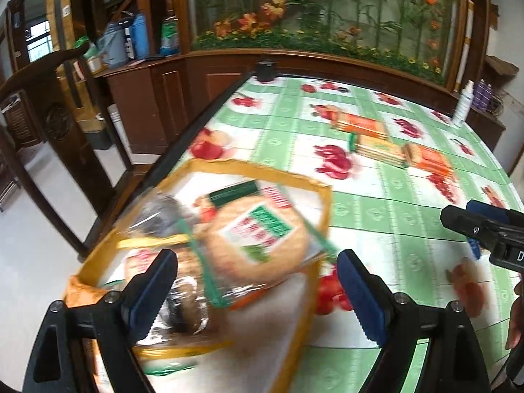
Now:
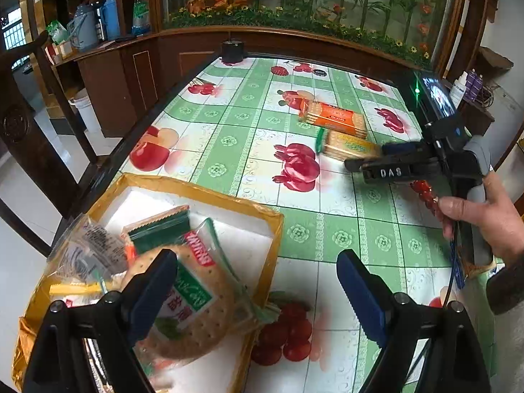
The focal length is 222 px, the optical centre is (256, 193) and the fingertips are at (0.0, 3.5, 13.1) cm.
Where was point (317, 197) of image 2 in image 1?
[352, 183]
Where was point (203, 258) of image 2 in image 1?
[282, 202]
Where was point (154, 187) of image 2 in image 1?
[218, 169]
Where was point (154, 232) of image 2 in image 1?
[231, 194]
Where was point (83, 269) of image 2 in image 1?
[161, 224]
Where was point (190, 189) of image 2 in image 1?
[254, 168]
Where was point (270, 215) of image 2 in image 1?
[322, 186]
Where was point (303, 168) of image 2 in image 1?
[339, 162]
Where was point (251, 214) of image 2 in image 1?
[304, 187]
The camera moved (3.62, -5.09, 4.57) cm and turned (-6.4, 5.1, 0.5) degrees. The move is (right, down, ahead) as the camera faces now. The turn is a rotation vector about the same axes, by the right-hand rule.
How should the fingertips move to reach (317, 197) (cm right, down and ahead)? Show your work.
Same point in image 1: (352, 183)
Lens distortion: small
Without the rotation = (352, 183) rotated by (6.4, -5.1, -0.5) degrees = (330, 158)
Shift in y = 158 − 197 = -39 px
Pixels from centre = 158 − 193 = -35 px
Depth = (focal length × move down − pixels from centre × move ahead) / shift = (222 × (-5.09) − (-35) × 4.57) / (-39) = (-1129.98 − (-159.95)) / (-39) = -970.03 / (-39) = 24.9 cm
Right of the camera ≈ 7.1 cm
Down from the camera ≈ 0.5 cm
From the fingertips = (right, down, depth) − fingertips = (7.1, 0.5, 24.9) − (0.0, 3.5, 13.1) = (7.1, -3.0, 11.8) cm
Between the fingers? no
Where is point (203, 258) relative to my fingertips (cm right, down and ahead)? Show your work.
Same point in image 1: (282, 202)
Lens distortion: small
Without the rotation = (282, 202) rotated by (6.4, -5.1, -0.5) degrees = (262, 177)
Shift in y = 177 − 258 = -81 px
Pixels from centre = 177 − 193 = -16 px
Depth = (focal length × move down − pixels from centre × move ahead) / shift = (222 × (-5.09) − (-16) × 4.57) / (-81) = (-1129.98 − (-73.12)) / (-81) = -1056.86 / (-81) = 13.0 cm
Right of the camera ≈ -3.3 cm
Down from the camera ≈ 4.1 cm
From the fingertips = (right, down, depth) − fingertips = (-3.3, 4.1, 13.0) − (0.0, 3.5, 13.1) = (-3.3, 0.6, -0.1) cm
Between the fingers? maybe
